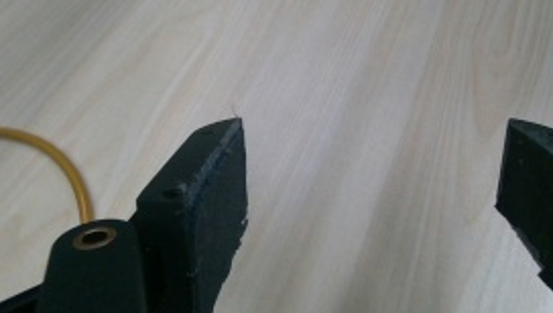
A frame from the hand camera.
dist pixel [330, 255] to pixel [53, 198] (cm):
13.1
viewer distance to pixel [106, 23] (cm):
27.3
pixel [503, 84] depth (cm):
20.7
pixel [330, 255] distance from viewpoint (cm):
18.4
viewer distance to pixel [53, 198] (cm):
22.0
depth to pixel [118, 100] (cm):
24.3
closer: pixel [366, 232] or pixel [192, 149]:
pixel [192, 149]
